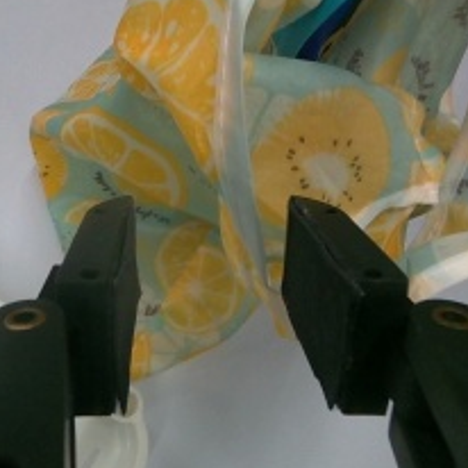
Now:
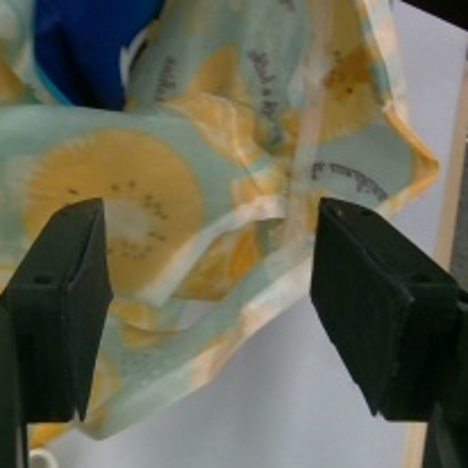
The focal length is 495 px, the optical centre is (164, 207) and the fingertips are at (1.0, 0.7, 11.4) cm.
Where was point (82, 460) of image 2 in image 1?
[159, 399]
